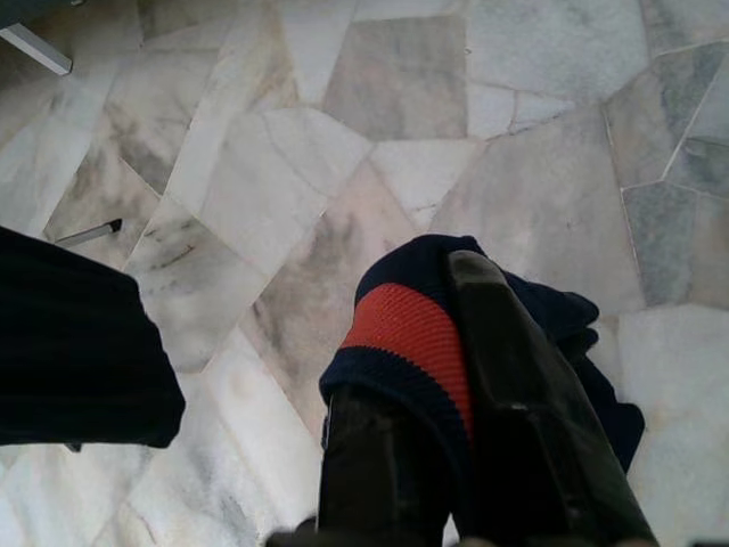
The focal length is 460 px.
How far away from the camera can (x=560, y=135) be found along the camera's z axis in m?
0.714

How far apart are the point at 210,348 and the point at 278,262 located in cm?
20.4

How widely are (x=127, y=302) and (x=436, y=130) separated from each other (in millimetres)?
607

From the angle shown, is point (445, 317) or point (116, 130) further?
point (116, 130)

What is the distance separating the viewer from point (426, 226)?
2.477 feet

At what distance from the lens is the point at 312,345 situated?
78.0cm

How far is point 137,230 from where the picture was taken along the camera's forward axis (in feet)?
3.282

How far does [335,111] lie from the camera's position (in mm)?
885

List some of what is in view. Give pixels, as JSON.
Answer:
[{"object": "red band", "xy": [403, 332]}]

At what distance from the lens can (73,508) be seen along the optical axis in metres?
0.888

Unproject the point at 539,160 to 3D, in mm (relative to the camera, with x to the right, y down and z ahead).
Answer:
(268, -173, 715)

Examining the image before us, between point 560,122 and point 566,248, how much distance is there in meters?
0.208

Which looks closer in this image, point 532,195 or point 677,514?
point 677,514

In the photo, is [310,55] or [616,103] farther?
[310,55]

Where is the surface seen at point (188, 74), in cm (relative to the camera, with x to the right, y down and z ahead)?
(-41.3, -45.7, 106.4)

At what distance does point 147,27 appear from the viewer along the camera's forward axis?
116.7cm

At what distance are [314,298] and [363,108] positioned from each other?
366 mm

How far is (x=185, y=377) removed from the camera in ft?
2.826
